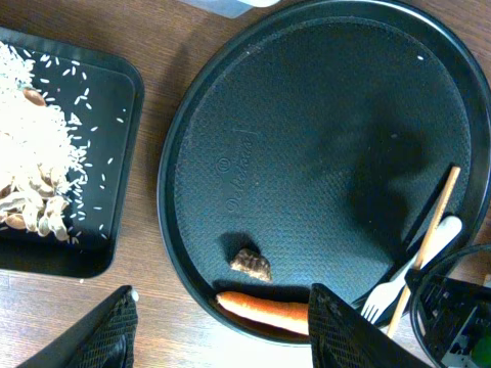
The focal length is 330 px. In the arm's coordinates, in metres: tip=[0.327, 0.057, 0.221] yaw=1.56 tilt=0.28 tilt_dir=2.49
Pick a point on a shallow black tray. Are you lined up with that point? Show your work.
Shallow black tray: at (337, 107)
Spot straight below the gripper: (183, 165)
Offset right in the image ≈ 0.151 m
Offset up in the image ≈ 0.054 m
Image right, in the arm's axes = (cos(yaw), sin(yaw)) = (cos(1.56), sin(1.56)) = (0.011, 1.000)
Image up, in the arm's axes = (-sin(yaw), cos(yaw)) = (-1.000, 0.011)
Move = offset right · image right + offset up · image up = 0.151 · (0.011, 1.000) + 0.054 · (-1.000, 0.011) = (-0.052, 0.152) m
Target = tip + move = (0.327, 0.057) + (-0.052, 0.152) = (0.275, 0.209) m
Distance to move = √((-0.052)² + 0.152²) = 0.161 m
Lined up (within 0.02 m)? 0.161 ≥ 0.02, so no
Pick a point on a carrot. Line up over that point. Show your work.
Carrot: at (281, 315)
Spot straight below the gripper: (183, 165)
Offset right in the image ≈ 0.099 m
Offset up in the image ≈ -0.158 m
Image right, in the arm's axes = (cos(yaw), sin(yaw)) = (cos(1.56), sin(1.56)) = (0.011, 1.000)
Image up, in the arm's axes = (-sin(yaw), cos(yaw)) = (-1.000, 0.011)
Move = offset right · image right + offset up · image up = 0.099 · (0.011, 1.000) + (-0.158) · (-1.000, 0.011) = (0.159, 0.097) m
Target = tip + move = (0.327, 0.057) + (0.159, 0.097) = (0.486, 0.154) m
Distance to move = √(0.159² + 0.097²) = 0.186 m
Already lined up (within 0.02 m)? 0.186 ≥ 0.02, so no
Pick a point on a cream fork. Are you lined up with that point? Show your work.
Cream fork: at (384, 294)
Spot straight below the gripper: (183, 165)
Offset right in the image ≈ 0.232 m
Offset up in the image ≈ -0.161 m
Image right, in the arm's axes = (cos(yaw), sin(yaw)) = (cos(1.56), sin(1.56)) = (0.011, 1.000)
Image up, in the arm's axes = (-sin(yaw), cos(yaw)) = (-1.000, 0.011)
Move = offset right · image right + offset up · image up = 0.232 · (0.011, 1.000) + (-0.161) · (-1.000, 0.011) = (0.164, 0.230) m
Target = tip + move = (0.327, 0.057) + (0.164, 0.230) = (0.491, 0.287) m
Distance to move = √(0.164² + 0.230²) = 0.282 m
Lined up (within 0.02 m)? 0.282 ≥ 0.02, so no
